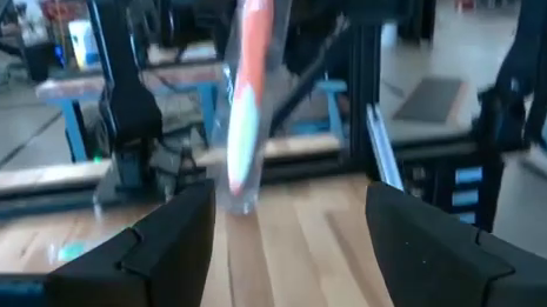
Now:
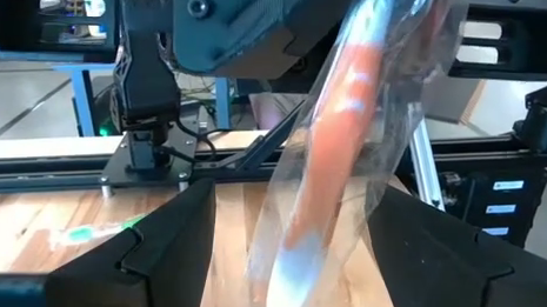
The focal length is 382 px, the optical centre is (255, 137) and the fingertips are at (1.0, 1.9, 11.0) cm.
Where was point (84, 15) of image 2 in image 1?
[72, 50]
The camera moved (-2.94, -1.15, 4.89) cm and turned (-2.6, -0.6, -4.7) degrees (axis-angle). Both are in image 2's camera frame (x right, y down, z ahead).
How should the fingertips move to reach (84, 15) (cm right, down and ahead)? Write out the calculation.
Same point in image 1: (72, 50)
Lens distortion: small
Without the rotation = (72, 50) rotated by (2.6, 0.6, 4.7) degrees = (83, 17)
Parallax in y = 17 - 15 = 2 px, too small to triangulate
Estimated depth ≈ 12.2 cm
Right of the camera = (x - centre x) · depth / focal length = (84 - 255) · 12.2 / 382 = -5.5 cm
Down from the camera = (y - centre y) · depth / focal length = (15 - 137) · 12.2 / 382 = -3.9 cm
Offset = (right, down, depth) - fingertips = (-5.5, -3.9, 12.2) - (1.0, 1.9, 11.0) = (-6.5, -5.8, 1.2) cm
Between the fingers? no
